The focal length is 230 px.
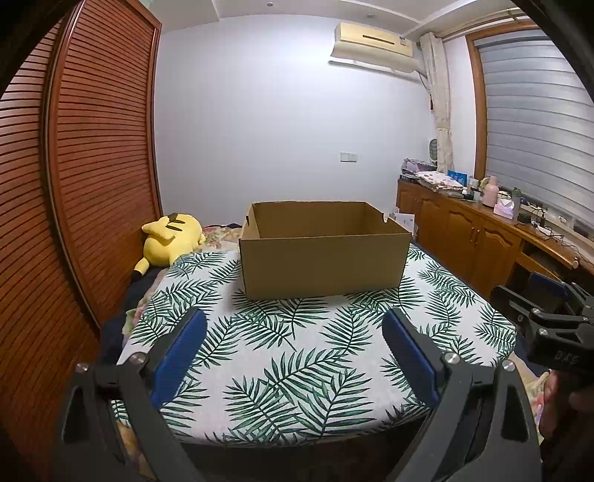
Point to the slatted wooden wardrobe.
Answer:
(74,185)

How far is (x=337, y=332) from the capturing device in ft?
1.086

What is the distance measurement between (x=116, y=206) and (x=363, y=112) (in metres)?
2.175

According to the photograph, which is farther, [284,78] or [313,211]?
[284,78]

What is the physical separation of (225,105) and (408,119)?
1871 mm

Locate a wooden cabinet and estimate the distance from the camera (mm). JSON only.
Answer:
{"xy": [482, 238], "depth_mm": 1151}

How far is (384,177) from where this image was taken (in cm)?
221.3

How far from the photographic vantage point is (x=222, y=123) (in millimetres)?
1807

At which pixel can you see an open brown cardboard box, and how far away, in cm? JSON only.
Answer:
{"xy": [323, 266], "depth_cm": 38.4}

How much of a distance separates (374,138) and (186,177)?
6.258 ft

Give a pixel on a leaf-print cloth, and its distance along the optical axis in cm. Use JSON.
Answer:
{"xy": [297, 352], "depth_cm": 29.6}

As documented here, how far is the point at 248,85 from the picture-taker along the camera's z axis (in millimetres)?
1679

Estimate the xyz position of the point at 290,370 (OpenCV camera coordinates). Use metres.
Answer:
(-0.008, 0.161, 0.266)

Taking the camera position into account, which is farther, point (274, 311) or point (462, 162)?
point (462, 162)

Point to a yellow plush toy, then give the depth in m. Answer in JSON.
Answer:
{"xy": [171, 240], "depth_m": 0.938}

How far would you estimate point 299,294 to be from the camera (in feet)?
1.338

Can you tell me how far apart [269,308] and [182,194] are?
207.5cm

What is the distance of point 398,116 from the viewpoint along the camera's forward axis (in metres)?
1.933

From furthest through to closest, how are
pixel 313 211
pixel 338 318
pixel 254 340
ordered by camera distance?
pixel 313 211 → pixel 338 318 → pixel 254 340

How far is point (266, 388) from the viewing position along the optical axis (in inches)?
9.37

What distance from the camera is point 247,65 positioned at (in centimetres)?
158.4

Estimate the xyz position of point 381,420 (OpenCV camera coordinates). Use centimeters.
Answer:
(9.7, 19.7, 18.9)
